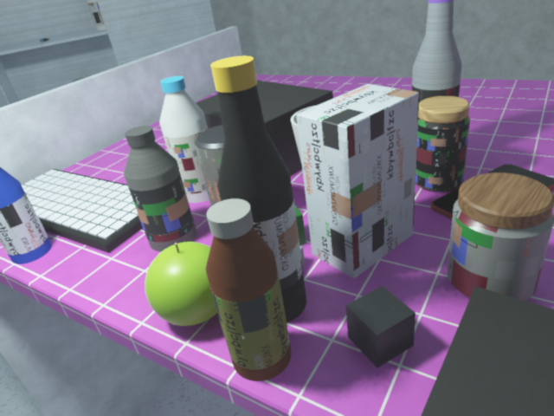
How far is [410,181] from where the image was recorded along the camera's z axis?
0.431 metres

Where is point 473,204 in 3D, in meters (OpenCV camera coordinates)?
(0.159, -0.002, 0.337)

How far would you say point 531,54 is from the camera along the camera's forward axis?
7.764 ft

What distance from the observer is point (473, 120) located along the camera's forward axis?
71.7 cm

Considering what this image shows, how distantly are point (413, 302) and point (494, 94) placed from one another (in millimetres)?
604

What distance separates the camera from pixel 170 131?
21.63 inches

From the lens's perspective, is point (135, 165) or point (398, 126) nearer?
point (398, 126)

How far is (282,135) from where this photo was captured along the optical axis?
59.6 centimetres

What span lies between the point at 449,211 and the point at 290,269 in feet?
0.765

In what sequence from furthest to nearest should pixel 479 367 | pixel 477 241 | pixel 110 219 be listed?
pixel 110 219
pixel 477 241
pixel 479 367

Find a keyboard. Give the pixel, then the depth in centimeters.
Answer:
(84, 209), 59.9 centimeters

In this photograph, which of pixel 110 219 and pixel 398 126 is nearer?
pixel 398 126

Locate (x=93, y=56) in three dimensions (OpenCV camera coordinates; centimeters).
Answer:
(-73.1, -60.0, 165.9)

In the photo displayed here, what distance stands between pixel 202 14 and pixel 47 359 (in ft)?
4.116

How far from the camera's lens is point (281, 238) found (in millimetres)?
341

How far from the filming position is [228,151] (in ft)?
1.029

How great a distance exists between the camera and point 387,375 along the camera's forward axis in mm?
327

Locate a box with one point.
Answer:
(360,174)

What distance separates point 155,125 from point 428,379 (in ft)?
2.582
